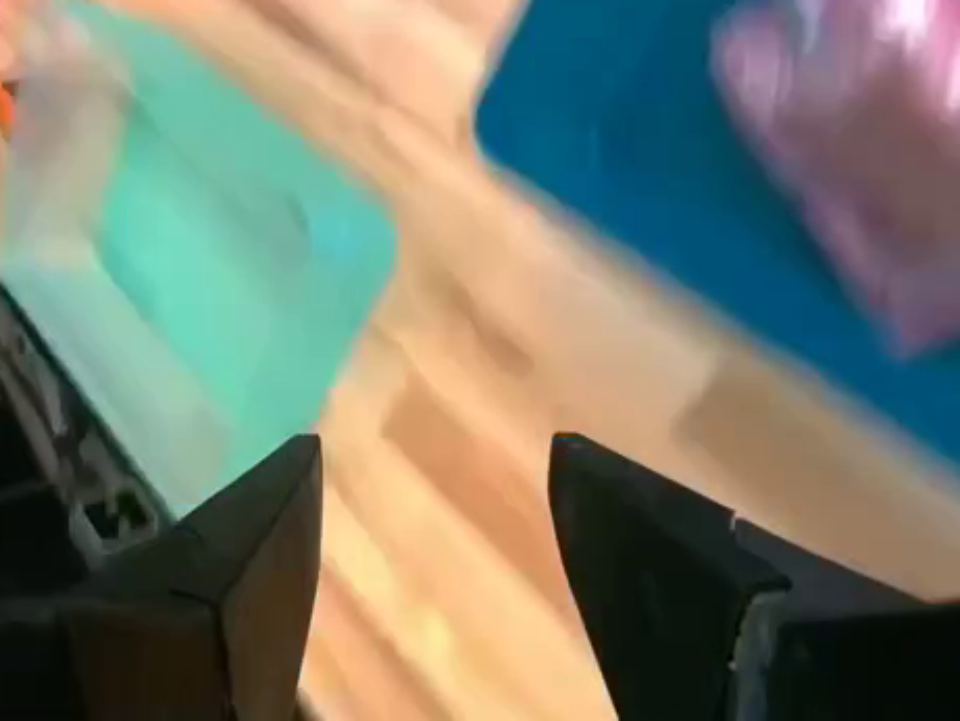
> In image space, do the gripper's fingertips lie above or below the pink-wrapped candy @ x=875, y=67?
below
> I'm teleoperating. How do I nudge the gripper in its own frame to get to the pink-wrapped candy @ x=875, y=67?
5.0 inches to the right, 2.5 inches up, 4.2 inches forward
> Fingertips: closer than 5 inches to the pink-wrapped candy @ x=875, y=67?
no
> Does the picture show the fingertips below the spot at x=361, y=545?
no
